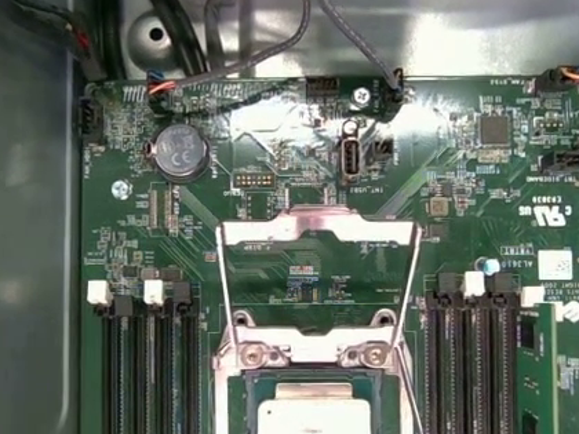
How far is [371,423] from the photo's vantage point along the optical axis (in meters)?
0.199

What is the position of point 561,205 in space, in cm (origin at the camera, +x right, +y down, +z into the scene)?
(10.6, -0.4, 21.3)

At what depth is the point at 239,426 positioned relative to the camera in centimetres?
20.2

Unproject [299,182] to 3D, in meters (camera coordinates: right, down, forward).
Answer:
(0.004, -0.013, 0.215)

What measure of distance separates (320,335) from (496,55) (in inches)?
5.49

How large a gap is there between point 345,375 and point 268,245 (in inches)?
2.26

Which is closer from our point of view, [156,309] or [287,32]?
[156,309]

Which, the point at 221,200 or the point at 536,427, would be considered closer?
the point at 536,427

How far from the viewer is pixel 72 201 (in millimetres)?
212

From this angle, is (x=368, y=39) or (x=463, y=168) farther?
(x=368, y=39)

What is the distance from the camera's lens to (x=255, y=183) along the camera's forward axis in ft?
0.707

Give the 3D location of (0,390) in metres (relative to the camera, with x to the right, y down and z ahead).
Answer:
(-0.087, 0.052, 0.158)

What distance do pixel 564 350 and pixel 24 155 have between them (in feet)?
0.682

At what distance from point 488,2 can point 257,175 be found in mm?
125

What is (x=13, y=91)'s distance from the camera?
0.174 metres

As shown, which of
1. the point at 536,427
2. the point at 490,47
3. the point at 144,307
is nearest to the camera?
the point at 536,427

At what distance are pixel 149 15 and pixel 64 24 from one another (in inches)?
2.48

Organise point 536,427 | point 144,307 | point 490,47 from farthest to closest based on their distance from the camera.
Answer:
point 490,47, point 144,307, point 536,427

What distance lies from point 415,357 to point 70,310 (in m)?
0.133

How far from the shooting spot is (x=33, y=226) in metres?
0.184

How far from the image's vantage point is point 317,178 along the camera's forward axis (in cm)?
21.6

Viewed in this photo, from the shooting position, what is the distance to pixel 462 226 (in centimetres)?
21.2

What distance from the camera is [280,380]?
0.200 metres
